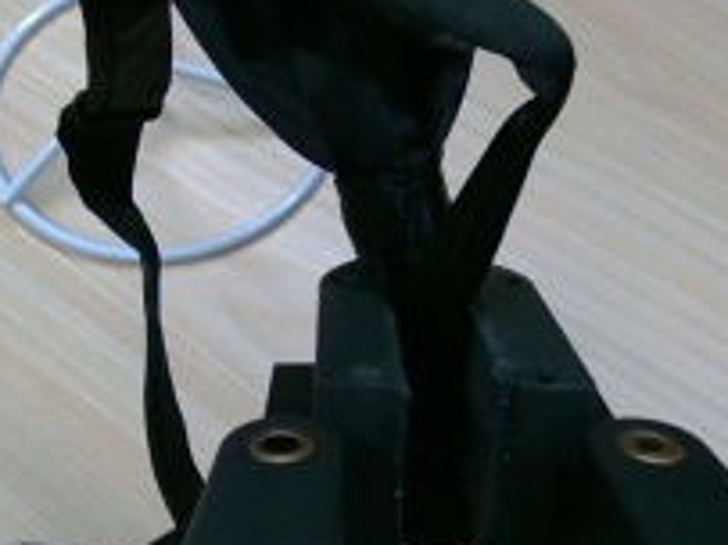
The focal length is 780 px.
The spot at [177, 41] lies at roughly 31cm from the camera.
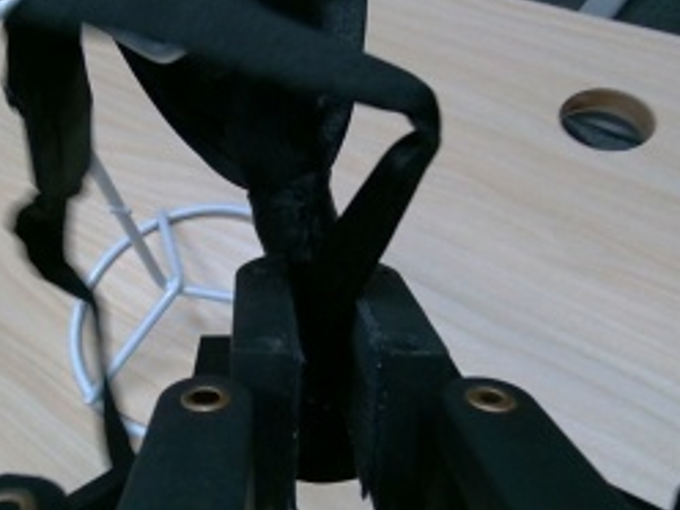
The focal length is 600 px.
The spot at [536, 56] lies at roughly 39cm from the camera.
